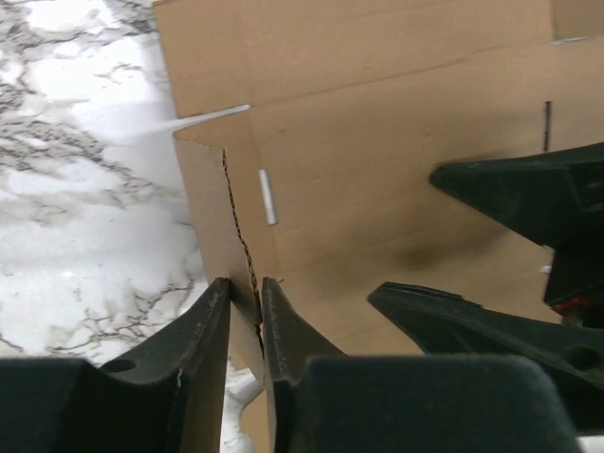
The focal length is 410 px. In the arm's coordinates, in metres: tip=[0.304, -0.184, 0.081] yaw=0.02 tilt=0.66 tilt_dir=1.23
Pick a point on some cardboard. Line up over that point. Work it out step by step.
Cardboard: pixel (392, 86)
Spot straight below the gripper: (215, 238)
Error right in the image ≈ 0.095 m
Error up in the image ≈ 0.076 m
Image right, in the arm's axes = (cos(yaw), sin(yaw)) = (cos(0.02), sin(0.02)) = (1.000, 0.020)
Image up, in the arm's axes = (-sin(yaw), cos(yaw)) = (-0.020, 1.000)
Move = error right * image right + error up * image up = 0.095 * (1.000, 0.020) + 0.076 * (-0.020, 1.000) = (0.093, 0.078) m
New position = tip + move = (0.304, -0.184) + (0.093, 0.078) = (0.397, -0.106) m
Length of the move = sqrt(0.093^2 + 0.078^2) = 0.121 m
Lined up already (within 0.02 m)? 0.121 >= 0.02, so no
